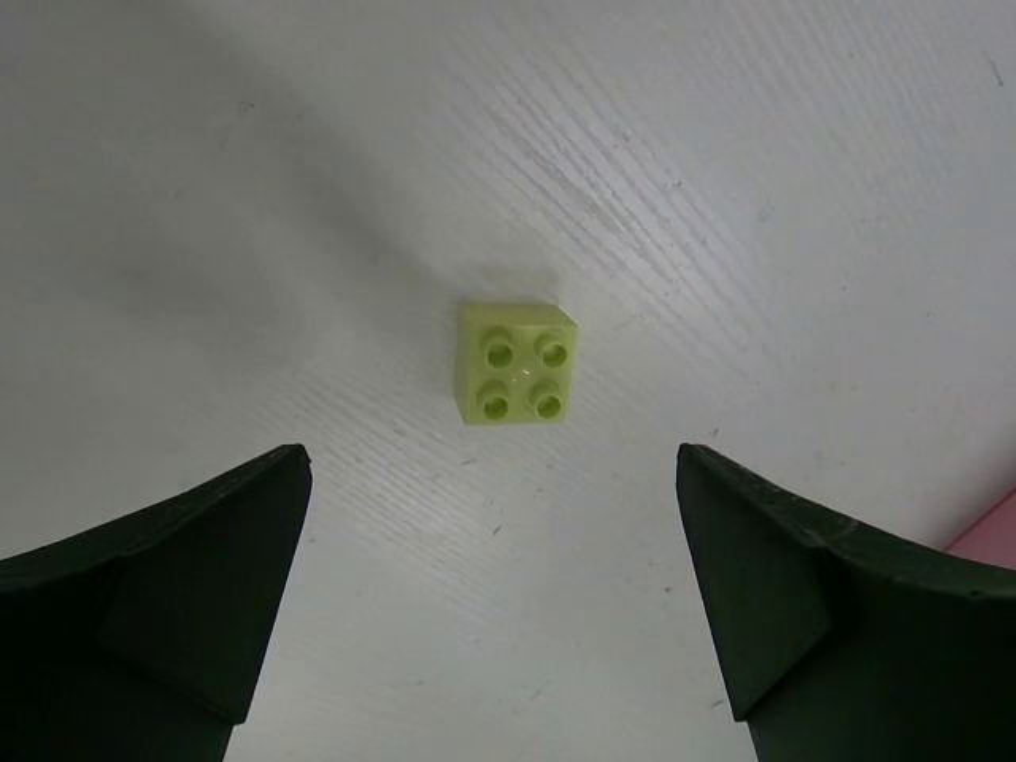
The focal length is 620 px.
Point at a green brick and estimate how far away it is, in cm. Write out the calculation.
Pixel: (516, 348)
Edges: (515, 422), (517, 305)
Span in pixels = sqrt((517 - 515)^2 + (422 - 305)^2) = 117 px
Physical span: about 3.5 cm
Depth = focal length * physical span / span in pixels = 620 * 3.5 / 117 = 18.5 cm
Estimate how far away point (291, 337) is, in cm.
17.9
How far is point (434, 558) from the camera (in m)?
0.223
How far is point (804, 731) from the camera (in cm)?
8.7
